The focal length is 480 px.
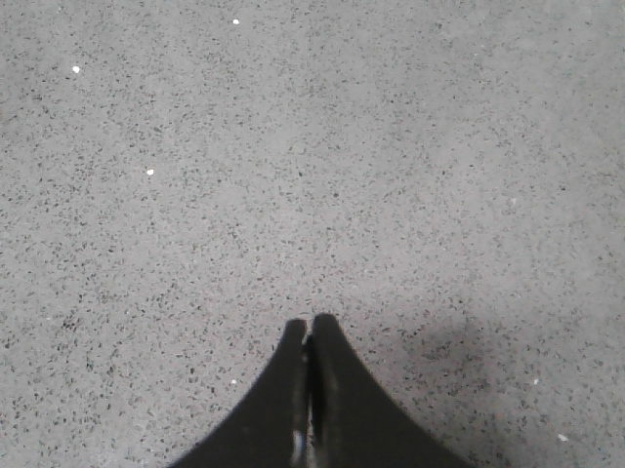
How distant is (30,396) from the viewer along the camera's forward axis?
0.24 metres

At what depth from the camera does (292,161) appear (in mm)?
317

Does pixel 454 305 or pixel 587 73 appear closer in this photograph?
pixel 454 305

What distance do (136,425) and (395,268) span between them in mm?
162

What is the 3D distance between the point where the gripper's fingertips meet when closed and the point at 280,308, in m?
0.16

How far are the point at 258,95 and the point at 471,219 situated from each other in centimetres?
16.8

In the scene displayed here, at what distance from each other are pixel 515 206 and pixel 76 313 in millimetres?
269

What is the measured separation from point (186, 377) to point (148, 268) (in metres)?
0.07

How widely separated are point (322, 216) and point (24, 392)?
185 millimetres

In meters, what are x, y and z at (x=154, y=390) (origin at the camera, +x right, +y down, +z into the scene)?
(-0.079, 0.086, 0.249)

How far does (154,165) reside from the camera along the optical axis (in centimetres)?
31.0

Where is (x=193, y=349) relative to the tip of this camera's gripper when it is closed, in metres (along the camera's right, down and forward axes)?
(-0.065, 0.036, 0.143)

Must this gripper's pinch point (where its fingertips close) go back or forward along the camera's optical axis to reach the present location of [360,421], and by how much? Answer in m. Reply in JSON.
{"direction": "back", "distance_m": 0.045}

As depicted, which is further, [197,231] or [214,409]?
[197,231]

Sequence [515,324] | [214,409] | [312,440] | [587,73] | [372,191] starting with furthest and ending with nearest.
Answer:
[587,73] → [372,191] → [515,324] → [214,409] → [312,440]

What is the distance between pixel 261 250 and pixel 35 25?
9.85 inches

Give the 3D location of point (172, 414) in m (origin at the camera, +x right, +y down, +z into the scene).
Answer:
(-0.069, 0.097, 0.244)

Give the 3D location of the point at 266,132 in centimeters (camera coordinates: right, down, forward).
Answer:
(-2.9, -6.2, 32.7)

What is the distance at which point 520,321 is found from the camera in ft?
0.90

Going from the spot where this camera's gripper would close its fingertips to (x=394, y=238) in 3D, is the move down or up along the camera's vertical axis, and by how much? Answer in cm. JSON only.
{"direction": "up", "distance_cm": 2.2}

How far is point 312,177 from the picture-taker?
312mm

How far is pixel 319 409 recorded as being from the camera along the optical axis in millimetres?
94

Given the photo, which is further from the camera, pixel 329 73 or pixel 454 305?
pixel 329 73

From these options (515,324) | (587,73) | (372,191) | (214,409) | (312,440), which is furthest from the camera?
(587,73)

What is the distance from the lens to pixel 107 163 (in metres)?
0.31

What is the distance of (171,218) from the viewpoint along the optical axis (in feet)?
0.96

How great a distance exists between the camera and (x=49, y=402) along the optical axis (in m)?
0.24
